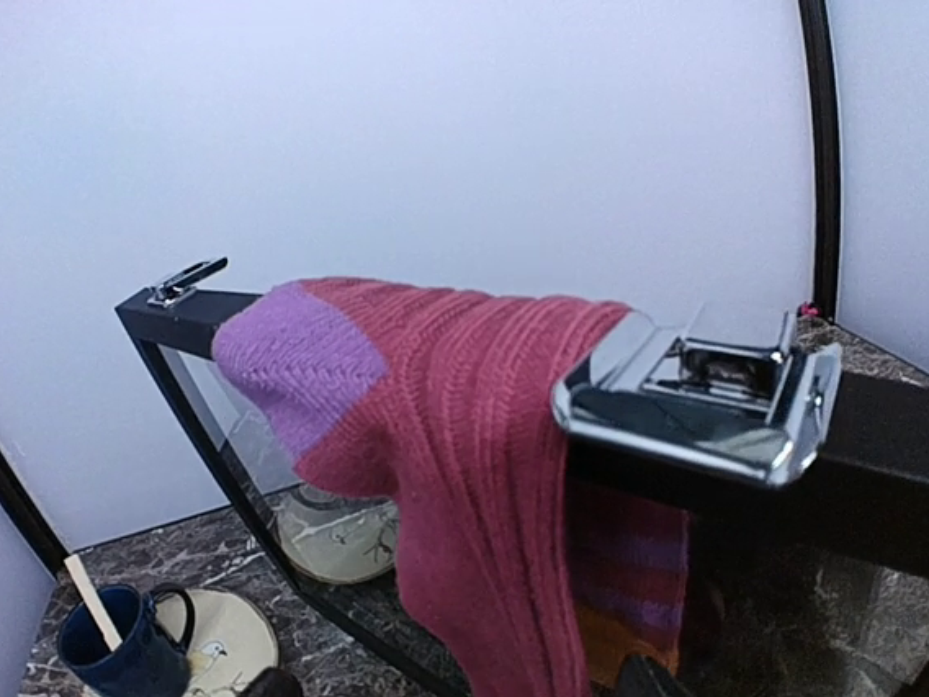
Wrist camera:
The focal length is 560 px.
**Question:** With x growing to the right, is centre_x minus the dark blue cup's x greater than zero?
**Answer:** yes

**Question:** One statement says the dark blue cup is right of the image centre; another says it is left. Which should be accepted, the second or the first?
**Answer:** the second

